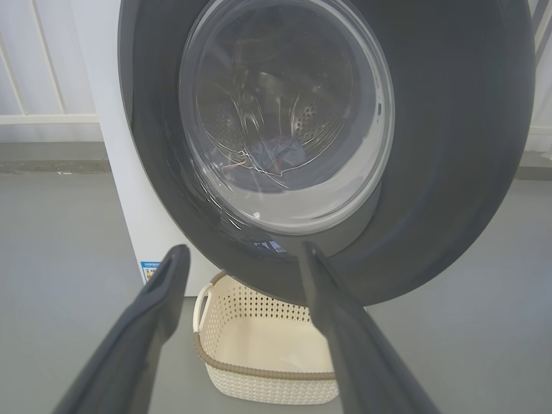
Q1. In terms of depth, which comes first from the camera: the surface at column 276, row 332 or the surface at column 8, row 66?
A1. surface at column 276, row 332

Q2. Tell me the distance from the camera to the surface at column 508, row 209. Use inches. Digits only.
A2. 44.5

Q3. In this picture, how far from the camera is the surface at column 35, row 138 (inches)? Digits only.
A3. 45.7

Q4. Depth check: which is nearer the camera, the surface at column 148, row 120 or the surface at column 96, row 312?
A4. surface at column 148, row 120

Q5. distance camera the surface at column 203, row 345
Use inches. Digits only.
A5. 17.7

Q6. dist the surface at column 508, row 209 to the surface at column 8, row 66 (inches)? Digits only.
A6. 79.5

